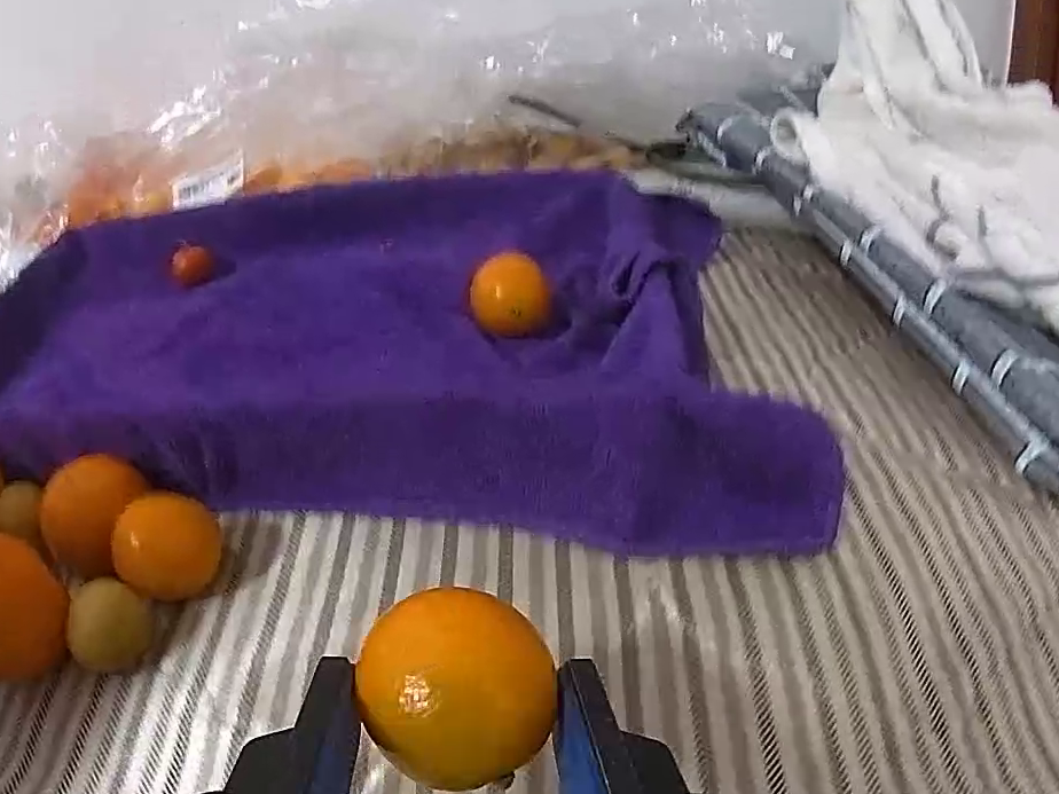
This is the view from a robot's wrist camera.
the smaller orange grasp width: 3.1 centimeters
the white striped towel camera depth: 20.9 centimeters
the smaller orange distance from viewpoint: 10.0 centimeters
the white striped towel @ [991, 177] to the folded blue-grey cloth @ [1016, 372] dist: 9.6 centimeters
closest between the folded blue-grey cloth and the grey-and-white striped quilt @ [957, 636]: The grey-and-white striped quilt
